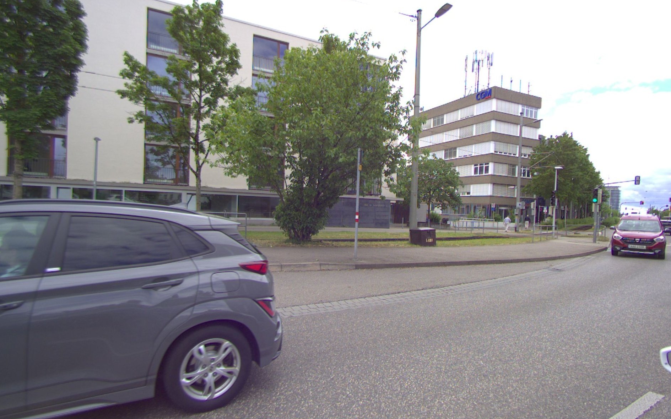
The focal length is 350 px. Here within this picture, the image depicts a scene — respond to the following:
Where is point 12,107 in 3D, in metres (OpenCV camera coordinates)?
(-12.64, -3.85, 13.82)

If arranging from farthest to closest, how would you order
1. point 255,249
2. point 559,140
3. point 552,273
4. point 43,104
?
point 559,140 → point 43,104 → point 552,273 → point 255,249

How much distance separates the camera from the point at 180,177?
25523mm

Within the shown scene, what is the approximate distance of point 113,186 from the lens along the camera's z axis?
66.7 feet

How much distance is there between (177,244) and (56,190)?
22.0 metres

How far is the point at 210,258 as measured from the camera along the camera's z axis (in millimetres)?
3405

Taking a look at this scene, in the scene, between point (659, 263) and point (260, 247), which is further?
point (659, 263)

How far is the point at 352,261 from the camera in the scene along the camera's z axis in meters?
9.16

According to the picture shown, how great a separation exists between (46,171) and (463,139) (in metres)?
58.1

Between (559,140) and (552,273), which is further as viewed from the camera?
(559,140)

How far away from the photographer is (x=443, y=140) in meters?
66.3

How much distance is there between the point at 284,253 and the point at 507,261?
10110 millimetres

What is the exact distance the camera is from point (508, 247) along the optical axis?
14.0 meters

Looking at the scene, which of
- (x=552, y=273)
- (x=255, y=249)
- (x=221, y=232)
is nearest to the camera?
(x=255, y=249)

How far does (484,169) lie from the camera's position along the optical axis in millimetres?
57945

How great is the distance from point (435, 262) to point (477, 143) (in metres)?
54.5

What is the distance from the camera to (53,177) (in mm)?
18887

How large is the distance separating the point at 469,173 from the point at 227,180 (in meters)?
47.6

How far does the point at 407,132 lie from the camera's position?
9947mm

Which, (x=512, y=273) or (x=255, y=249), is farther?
(x=512, y=273)

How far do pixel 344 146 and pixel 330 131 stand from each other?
1.15 m

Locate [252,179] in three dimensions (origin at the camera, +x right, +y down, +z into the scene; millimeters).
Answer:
(-2636, -898, 11105)

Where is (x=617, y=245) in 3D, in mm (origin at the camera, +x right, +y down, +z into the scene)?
(12121, 1511, 14926)
